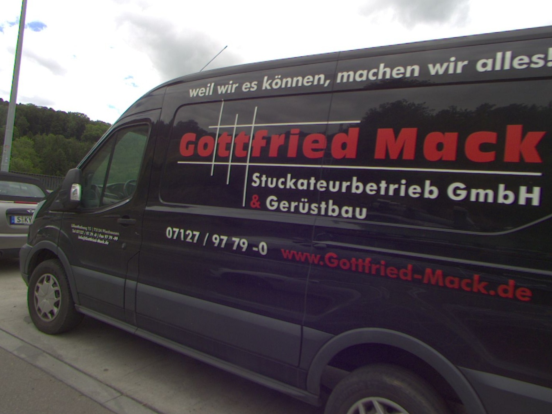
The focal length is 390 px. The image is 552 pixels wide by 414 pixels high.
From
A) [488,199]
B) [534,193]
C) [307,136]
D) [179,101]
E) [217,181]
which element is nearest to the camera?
[534,193]

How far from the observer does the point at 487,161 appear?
1.88 meters

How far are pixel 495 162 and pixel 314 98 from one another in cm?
107

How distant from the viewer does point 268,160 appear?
247cm

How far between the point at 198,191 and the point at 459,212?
1.68 meters

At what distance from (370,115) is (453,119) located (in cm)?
42

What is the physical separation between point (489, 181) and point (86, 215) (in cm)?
318

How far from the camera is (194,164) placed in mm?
2874

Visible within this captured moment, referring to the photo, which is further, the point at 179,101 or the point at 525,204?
the point at 179,101

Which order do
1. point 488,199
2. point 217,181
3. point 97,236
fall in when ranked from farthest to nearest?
point 97,236
point 217,181
point 488,199

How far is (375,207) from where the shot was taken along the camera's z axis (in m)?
2.05

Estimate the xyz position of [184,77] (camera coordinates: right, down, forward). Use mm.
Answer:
(-691, -947, 2923)

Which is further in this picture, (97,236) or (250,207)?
(97,236)

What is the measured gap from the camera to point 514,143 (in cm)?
180

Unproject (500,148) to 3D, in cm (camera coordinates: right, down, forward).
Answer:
(106, -26, 182)

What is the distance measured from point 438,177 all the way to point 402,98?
0.48 metres

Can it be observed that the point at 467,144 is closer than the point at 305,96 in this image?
Yes

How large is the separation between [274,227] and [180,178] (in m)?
0.97

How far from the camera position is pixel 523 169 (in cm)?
175

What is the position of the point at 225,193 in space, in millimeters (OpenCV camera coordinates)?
(-339, -84, 2599)

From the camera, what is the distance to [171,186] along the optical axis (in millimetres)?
2915

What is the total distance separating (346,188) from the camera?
219 cm

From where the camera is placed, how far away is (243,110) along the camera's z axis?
8.72 feet
